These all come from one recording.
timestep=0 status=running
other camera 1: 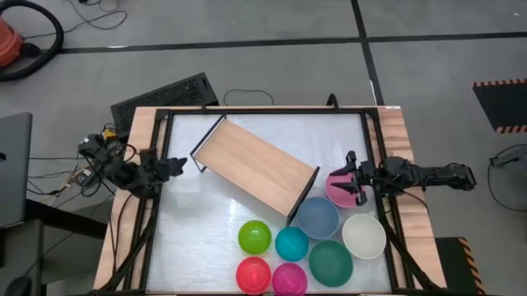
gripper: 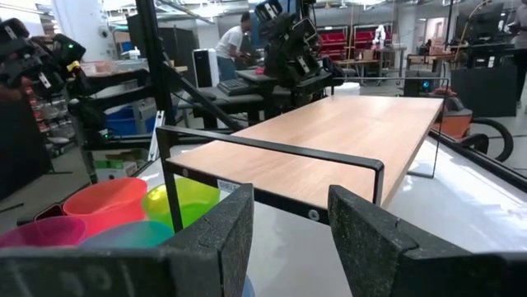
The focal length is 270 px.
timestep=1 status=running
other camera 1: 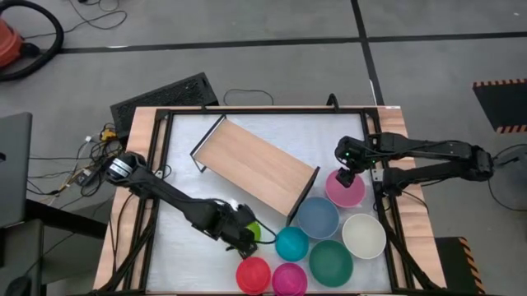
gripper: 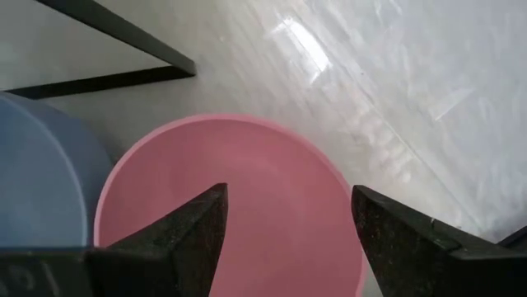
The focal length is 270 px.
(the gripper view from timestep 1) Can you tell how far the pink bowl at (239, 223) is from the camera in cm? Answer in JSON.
{"estimate_cm": 21.5}
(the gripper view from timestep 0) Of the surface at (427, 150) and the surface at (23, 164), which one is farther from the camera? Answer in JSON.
{"estimate": "surface at (23, 164)"}
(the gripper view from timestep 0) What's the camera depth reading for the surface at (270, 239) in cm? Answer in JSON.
{"estimate_cm": 38.7}
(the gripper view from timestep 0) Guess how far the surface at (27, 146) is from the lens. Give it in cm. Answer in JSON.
{"estimate_cm": 264.7}
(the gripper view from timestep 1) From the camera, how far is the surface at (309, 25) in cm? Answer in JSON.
{"estimate_cm": 19.7}
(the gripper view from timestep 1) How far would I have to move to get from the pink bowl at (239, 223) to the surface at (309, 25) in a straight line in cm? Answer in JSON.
{"estimate_cm": 16.1}
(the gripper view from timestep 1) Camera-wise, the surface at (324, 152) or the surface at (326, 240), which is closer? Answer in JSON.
{"estimate": "surface at (326, 240)"}
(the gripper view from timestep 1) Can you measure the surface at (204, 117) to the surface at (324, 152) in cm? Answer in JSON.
{"estimate_cm": 10.7}
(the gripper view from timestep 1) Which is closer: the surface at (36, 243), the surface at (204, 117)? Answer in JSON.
{"estimate": "surface at (204, 117)"}
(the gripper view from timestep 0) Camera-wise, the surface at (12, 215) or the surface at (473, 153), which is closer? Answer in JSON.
{"estimate": "surface at (473, 153)"}
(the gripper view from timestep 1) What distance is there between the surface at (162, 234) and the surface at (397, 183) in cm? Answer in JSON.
{"estimate_cm": 19.0}
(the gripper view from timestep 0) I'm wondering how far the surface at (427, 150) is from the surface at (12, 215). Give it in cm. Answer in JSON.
{"estimate_cm": 280.9}
